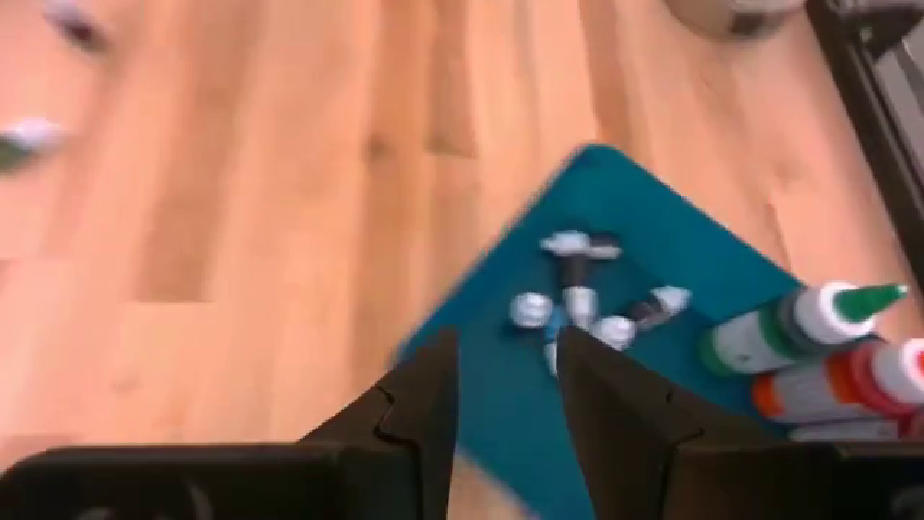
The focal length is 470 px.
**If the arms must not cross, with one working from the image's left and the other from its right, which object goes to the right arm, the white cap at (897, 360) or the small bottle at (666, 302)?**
the white cap

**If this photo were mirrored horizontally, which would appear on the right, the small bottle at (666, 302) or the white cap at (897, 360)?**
the small bottle

